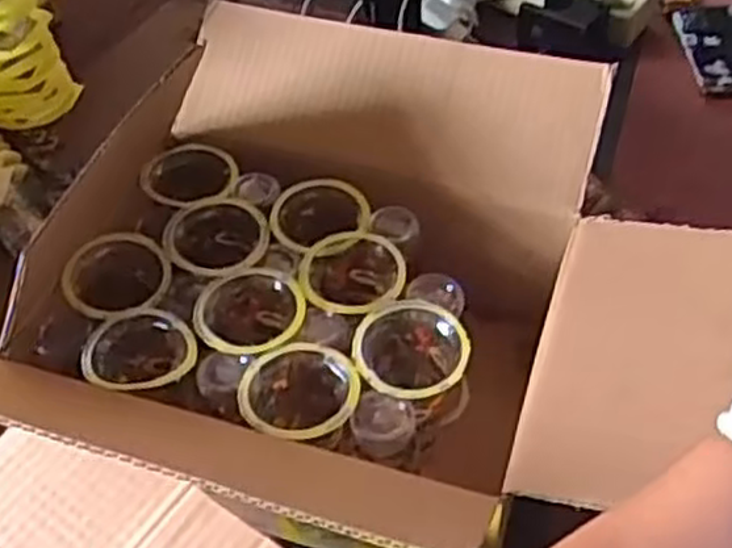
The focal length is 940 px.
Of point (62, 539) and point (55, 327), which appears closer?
point (62, 539)

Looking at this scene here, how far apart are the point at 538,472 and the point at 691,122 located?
1.863ft

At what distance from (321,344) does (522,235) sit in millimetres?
187

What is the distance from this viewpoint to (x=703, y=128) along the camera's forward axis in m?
0.96

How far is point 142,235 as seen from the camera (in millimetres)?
674

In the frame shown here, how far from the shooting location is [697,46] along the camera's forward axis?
1.04 metres

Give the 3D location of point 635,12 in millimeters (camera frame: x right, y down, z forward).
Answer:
(307, -299, 1060)

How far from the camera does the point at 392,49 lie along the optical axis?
0.73 metres

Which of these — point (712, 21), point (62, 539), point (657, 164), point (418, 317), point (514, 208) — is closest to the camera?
point (62, 539)

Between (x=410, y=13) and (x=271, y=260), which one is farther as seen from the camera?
(x=410, y=13)

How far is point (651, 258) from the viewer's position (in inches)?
24.88

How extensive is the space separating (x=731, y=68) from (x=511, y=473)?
64.2 cm

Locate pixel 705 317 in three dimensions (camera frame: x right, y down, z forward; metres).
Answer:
(0.212, 0.027, 0.586)

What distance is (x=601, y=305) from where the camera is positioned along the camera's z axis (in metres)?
0.60

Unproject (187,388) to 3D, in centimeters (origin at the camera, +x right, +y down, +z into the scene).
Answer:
(-11.4, 7.3, 60.5)

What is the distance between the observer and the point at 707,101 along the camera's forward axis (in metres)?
0.98

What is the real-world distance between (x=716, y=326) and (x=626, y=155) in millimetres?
383

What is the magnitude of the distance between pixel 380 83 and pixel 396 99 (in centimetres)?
1.8

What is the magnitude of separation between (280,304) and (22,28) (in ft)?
1.04

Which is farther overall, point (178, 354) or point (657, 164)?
point (657, 164)

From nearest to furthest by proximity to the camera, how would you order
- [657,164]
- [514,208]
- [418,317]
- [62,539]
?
[62,539]
[418,317]
[514,208]
[657,164]

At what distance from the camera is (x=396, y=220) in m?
0.69

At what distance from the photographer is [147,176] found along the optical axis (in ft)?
2.41
